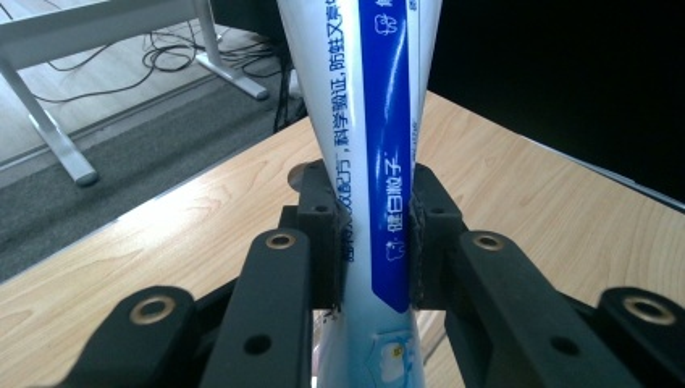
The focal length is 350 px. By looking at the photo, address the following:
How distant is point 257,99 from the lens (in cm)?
150.1

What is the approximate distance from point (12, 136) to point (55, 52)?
365 millimetres

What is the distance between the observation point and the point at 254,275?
0.064 metres

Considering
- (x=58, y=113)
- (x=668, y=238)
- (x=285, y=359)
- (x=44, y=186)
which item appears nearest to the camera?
(x=285, y=359)

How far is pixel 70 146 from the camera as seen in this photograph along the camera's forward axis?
1.210m

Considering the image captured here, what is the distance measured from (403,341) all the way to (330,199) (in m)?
0.040

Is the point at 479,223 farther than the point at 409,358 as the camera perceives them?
Yes

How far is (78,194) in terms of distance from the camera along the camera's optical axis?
3.635ft

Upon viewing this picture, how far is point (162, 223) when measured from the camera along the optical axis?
13.04 inches

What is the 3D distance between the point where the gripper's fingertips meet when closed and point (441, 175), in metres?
0.301

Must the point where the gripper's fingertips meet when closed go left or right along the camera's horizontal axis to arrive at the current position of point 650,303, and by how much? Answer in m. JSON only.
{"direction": "right", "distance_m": 0.044}

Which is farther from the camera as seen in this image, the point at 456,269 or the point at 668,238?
the point at 668,238

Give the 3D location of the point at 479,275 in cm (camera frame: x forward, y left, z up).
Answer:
(6.5, -2.5, -1.5)

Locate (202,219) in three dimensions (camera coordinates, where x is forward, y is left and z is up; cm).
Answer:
(33.7, 13.5, -2.4)

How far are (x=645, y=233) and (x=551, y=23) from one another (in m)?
0.317

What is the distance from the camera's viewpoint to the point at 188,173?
1.203 meters

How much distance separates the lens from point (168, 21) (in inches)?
55.63

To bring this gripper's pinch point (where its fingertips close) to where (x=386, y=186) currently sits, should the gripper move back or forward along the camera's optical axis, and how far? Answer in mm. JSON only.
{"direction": "back", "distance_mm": 28}

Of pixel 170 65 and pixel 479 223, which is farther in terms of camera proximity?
pixel 170 65

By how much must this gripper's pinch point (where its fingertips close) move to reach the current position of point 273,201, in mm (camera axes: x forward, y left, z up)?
(246, 80, -5)

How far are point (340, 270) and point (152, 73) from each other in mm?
1824

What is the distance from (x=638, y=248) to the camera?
34.0 centimetres

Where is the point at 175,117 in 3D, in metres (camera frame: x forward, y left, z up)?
(1.393, 0.667, 0.307)

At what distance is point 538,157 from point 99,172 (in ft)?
4.278

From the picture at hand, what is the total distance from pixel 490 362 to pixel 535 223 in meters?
0.339

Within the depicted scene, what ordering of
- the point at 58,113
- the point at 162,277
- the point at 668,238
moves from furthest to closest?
the point at 58,113 > the point at 668,238 > the point at 162,277

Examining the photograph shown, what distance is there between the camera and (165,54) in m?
1.712
